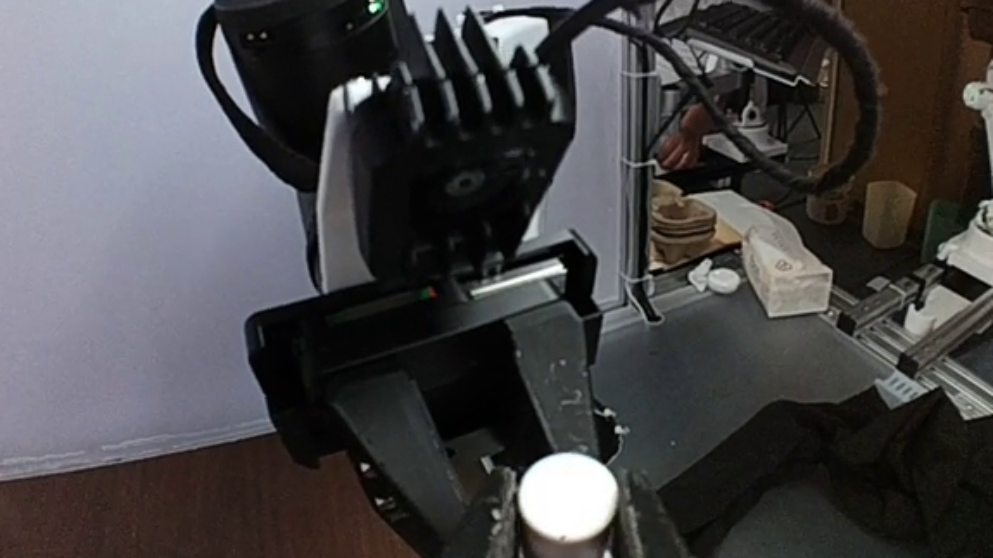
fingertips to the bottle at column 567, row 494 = 1.5 cm
